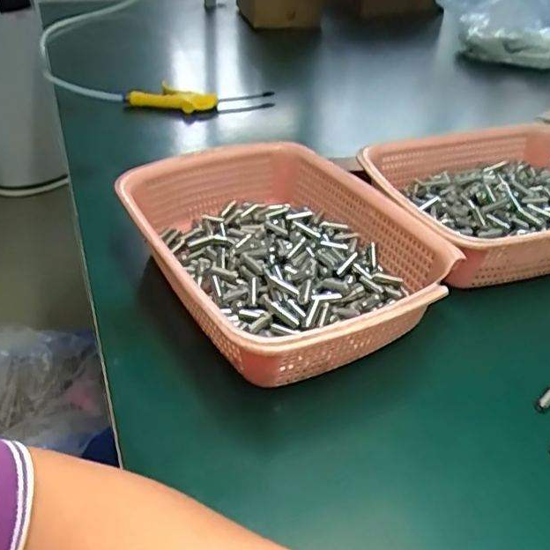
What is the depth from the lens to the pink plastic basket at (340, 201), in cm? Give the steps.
Opposite edges: (215, 147), (347, 364)
Real size across the line of sight ~ 23.0 cm
Size in the image = sqrt((347 - 215)**2 + (364 - 147)**2) = 254 px
Focal length ~ 540 px
Distance = focal length * real size / size in the image = 540 * 23.0 / 254 = 48.9 cm
